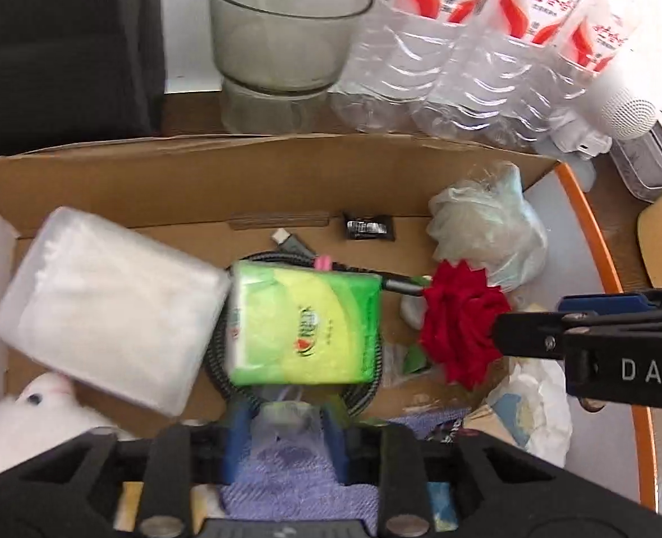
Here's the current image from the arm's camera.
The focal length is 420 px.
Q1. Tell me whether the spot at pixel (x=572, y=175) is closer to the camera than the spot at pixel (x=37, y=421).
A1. Nope.

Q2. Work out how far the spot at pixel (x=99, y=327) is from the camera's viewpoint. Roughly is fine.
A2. 5 inches.

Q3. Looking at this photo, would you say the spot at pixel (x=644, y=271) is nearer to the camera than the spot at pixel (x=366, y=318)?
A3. Nope.

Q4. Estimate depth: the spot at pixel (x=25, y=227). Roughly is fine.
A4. 7 inches.

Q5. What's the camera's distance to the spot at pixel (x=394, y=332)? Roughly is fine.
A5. 9 inches.

